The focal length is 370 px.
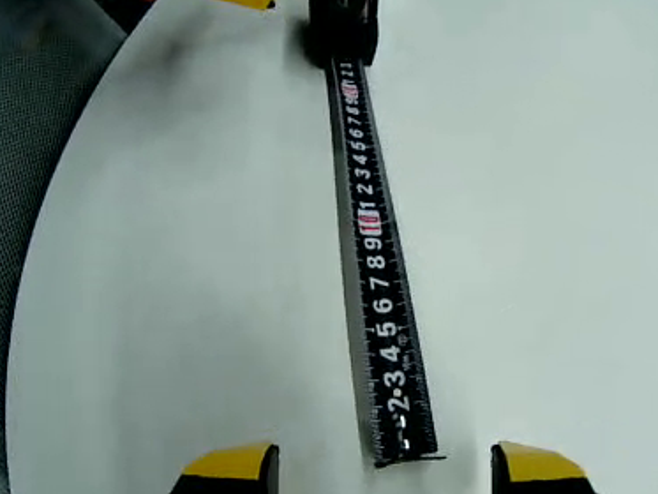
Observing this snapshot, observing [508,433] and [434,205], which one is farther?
[434,205]

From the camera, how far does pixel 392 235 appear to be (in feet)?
0.543

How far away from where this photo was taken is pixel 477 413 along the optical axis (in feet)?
0.442

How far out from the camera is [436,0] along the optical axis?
0.988ft

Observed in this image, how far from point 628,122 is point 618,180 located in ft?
0.264

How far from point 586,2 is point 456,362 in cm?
51.5

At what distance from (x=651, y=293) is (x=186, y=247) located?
0.254 metres

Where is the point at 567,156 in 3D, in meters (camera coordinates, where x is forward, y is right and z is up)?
(0.197, 0.148, 0.061)

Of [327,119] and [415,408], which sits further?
[327,119]

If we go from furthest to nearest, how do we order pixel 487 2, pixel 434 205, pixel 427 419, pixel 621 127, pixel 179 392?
pixel 487 2, pixel 621 127, pixel 434 205, pixel 179 392, pixel 427 419

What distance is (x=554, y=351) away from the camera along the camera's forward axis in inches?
5.63

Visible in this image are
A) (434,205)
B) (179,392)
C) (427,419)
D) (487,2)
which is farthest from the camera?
(487,2)

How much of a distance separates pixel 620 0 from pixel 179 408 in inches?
29.02

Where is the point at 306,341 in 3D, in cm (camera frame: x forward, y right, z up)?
(15.6, -1.0, -4.0)

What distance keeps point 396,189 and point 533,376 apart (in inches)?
4.49

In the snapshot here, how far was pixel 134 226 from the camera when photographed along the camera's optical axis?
7.59 inches

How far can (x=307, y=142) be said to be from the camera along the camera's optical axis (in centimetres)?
21.0

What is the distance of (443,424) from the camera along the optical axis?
0.134 metres

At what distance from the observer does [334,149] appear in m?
0.204

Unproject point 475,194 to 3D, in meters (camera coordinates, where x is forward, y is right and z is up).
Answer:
(0.186, 0.076, 0.028)

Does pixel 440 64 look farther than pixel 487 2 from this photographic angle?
No

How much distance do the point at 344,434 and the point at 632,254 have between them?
7.21 inches

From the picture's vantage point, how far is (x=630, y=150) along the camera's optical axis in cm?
19.9
